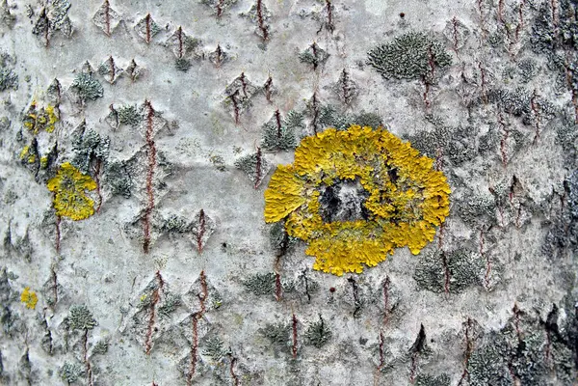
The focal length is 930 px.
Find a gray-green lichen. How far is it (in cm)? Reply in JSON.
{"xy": [410, 58], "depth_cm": 37.2}
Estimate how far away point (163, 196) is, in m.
0.369
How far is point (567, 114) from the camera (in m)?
0.394
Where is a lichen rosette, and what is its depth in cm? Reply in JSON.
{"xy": [384, 201], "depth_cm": 36.8}
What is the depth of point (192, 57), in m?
0.369
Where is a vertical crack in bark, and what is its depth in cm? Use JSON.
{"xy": [148, 174], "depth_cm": 36.9}
